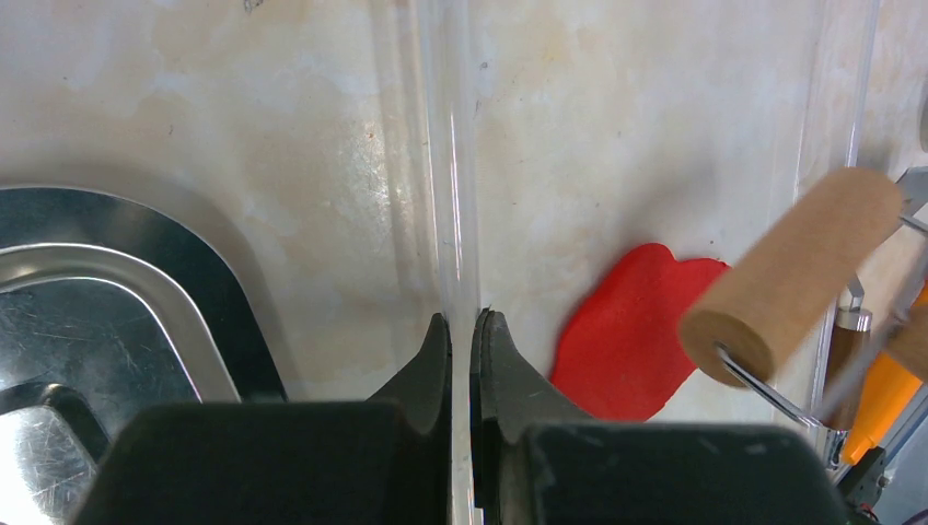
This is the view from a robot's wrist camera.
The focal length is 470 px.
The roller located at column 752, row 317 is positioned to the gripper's right.
